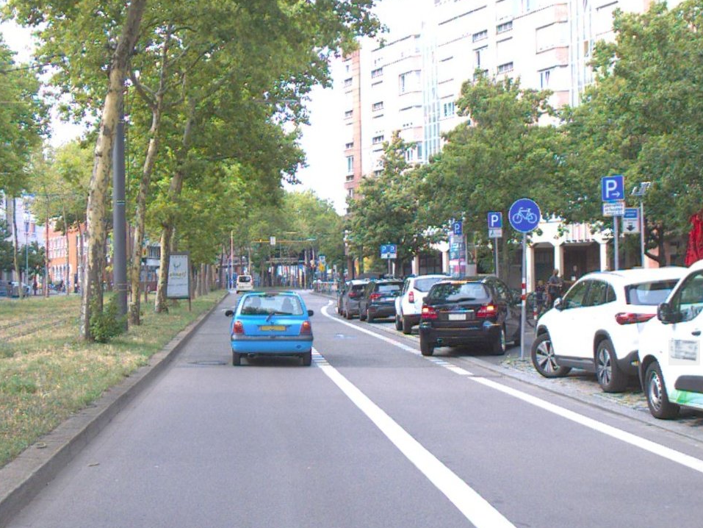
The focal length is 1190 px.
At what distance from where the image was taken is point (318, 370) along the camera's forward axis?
21.1 metres

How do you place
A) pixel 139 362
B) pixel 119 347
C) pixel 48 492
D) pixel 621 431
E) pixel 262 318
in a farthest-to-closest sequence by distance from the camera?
pixel 119 347, pixel 262 318, pixel 139 362, pixel 621 431, pixel 48 492

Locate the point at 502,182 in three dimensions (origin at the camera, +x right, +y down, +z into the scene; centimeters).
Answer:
(465, -240, 3732)

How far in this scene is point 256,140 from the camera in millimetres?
57930

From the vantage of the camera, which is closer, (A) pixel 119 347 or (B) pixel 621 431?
(B) pixel 621 431

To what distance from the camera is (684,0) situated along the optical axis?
4176 centimetres

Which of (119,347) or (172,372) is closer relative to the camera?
(172,372)

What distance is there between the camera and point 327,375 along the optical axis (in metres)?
20.3

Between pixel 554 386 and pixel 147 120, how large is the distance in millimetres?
28098

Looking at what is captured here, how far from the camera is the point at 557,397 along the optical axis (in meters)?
16.3

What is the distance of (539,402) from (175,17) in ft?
64.5

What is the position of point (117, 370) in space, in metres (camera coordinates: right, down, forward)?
(-3.55, 1.54, 17.77)

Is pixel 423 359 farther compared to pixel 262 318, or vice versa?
pixel 423 359

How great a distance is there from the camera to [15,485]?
780cm

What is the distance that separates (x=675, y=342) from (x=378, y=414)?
3.40 metres

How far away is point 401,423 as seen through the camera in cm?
1308

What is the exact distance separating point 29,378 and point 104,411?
426 centimetres

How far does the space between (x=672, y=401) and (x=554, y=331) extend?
18.0 ft

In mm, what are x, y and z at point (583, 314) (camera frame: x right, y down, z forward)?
(3439, 717, 17979)

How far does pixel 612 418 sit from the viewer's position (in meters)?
13.8

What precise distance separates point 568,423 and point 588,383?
487 centimetres

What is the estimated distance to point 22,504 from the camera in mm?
7721

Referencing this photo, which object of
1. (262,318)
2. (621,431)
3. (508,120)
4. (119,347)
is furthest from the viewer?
(508,120)
